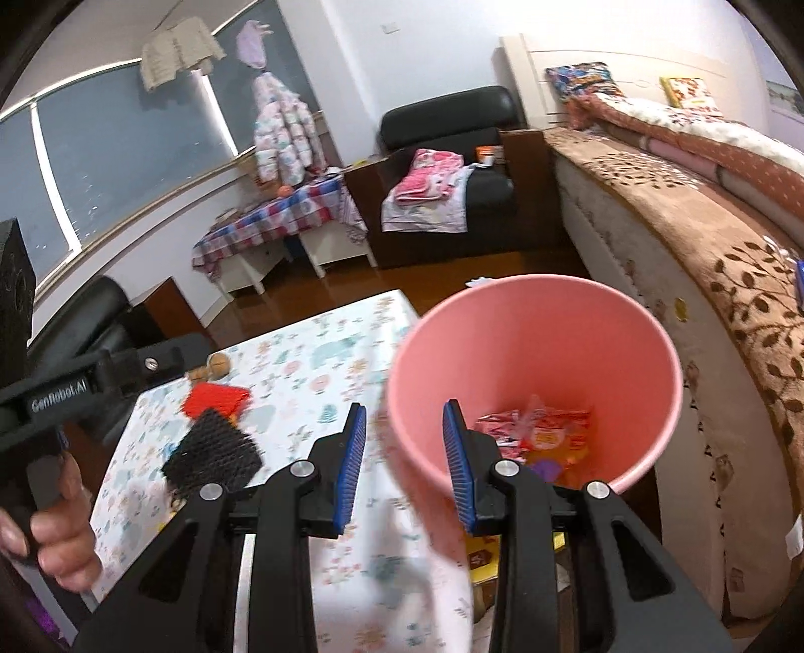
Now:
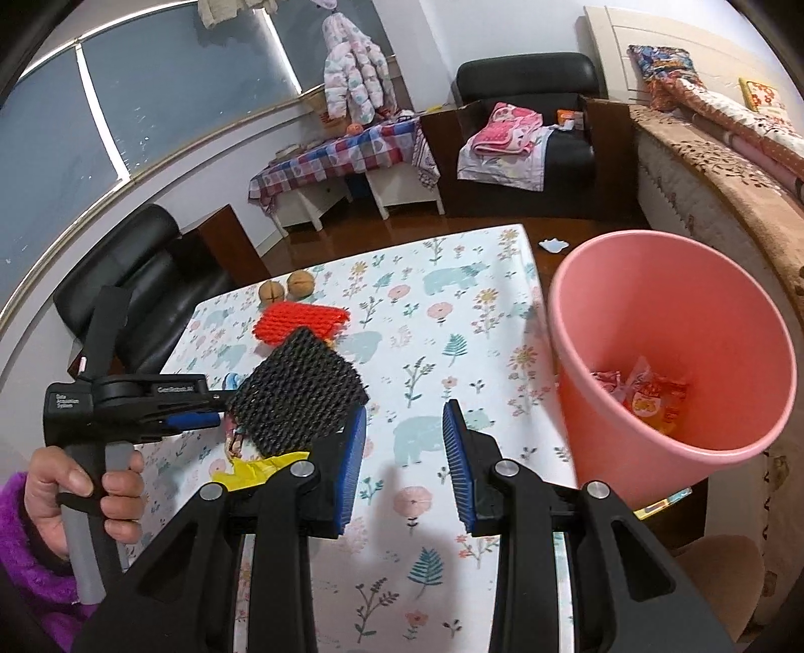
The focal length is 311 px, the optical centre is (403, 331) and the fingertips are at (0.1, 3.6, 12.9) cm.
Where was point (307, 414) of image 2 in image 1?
[217, 477]
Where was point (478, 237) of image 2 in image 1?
[359, 308]
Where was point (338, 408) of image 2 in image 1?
[239, 471]
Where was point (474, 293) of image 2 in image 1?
[348, 364]
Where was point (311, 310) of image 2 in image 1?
[222, 389]
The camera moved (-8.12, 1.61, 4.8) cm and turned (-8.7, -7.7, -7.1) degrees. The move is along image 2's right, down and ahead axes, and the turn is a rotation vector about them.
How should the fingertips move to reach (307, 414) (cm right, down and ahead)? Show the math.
Match in image 1: (217, 477)
Lens distortion: too large to triangulate
Depth by eye ≈ 21.6 cm
Right of the camera ≈ -7.1 cm
Down from the camera ≈ 6.1 cm
From the fingertips = (right, down, depth) − fingertips = (-7.1, 6.1, 21.6) − (0.1, 3.6, 12.9) = (-7.2, 2.5, 8.7) cm
Between the fingers? no
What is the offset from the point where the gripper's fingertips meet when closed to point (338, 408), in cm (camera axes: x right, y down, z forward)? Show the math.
Match in image 1: (239, 471)
Lens distortion: too large to triangulate
Depth by eye ≈ 21.9 cm
Right of the camera ≈ -4.8 cm
Down from the camera ≈ 5.6 cm
From the fingertips = (right, down, depth) − fingertips = (-4.8, 5.6, 21.9) − (0.1, 3.6, 12.9) = (-4.9, 2.0, 9.0) cm
Between the fingers? no
